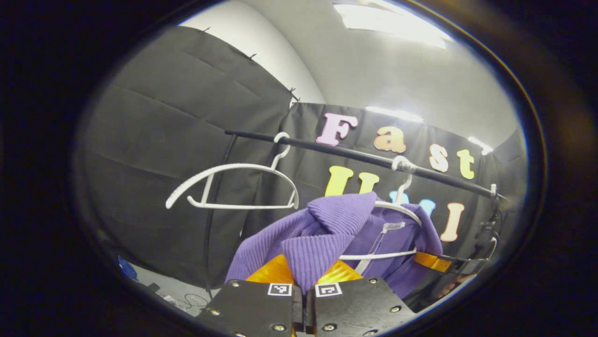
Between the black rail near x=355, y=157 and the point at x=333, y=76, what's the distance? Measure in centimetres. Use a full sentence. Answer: The actual distance between the black rail near x=355, y=157 and the point at x=333, y=76 is close to 236.2 cm.
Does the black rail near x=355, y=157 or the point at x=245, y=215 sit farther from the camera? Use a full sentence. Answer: Of the black rail near x=355, y=157 and the point at x=245, y=215, the one with the larger depth is the point at x=245, y=215.
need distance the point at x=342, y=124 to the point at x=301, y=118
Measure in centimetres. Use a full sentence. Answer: The actual distance between the point at x=342, y=124 and the point at x=301, y=118 is close to 34.9 cm.
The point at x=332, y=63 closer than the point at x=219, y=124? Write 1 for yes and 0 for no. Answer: 0
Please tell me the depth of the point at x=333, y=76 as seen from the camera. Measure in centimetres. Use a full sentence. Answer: In this image, the depth of the point at x=333, y=76 is roughly 187.5 cm.
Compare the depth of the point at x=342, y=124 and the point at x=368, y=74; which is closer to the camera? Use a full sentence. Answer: Between the point at x=342, y=124 and the point at x=368, y=74, the lens is nearest to the point at x=342, y=124.
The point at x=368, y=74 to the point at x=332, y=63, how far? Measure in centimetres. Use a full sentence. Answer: Between the point at x=368, y=74 and the point at x=332, y=63, the distance is 56.2 cm.
